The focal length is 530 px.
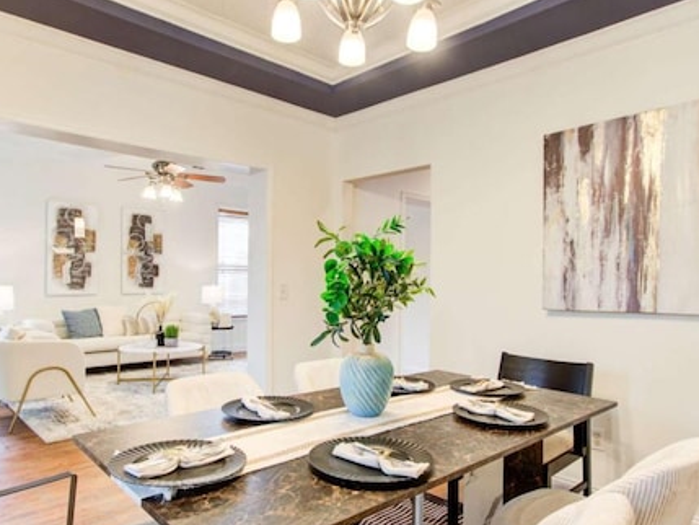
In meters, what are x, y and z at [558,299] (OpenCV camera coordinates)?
(1.15, 0.20, 2.96)

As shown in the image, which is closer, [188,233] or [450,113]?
[450,113]

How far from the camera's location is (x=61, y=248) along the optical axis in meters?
6.91

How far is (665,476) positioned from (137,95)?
3.24 metres

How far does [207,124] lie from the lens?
359 cm

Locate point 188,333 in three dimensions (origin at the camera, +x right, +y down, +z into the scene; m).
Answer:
(-2.18, 0.95, 7.13)

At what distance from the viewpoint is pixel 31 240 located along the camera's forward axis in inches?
264

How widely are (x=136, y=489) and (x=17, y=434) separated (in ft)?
11.8

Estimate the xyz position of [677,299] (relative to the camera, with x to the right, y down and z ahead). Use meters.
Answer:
(1.55, 0.17, 2.54)

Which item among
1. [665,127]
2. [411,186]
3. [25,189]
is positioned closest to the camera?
[665,127]

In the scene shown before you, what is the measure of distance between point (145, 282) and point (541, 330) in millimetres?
6087

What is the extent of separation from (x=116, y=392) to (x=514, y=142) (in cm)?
462

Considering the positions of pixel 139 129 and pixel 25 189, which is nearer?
pixel 139 129

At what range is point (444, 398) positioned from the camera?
7.26 feet

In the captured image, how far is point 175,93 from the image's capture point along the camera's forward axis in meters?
3.41

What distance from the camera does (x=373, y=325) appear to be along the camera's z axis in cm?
186

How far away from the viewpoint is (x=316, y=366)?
267 centimetres

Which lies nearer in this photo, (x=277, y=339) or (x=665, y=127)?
(x=665, y=127)

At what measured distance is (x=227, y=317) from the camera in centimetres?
800

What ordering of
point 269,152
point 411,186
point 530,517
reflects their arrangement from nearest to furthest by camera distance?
point 530,517 < point 269,152 < point 411,186

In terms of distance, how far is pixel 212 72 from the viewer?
3.45 m

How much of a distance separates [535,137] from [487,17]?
75 centimetres

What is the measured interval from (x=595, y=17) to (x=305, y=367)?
231 cm
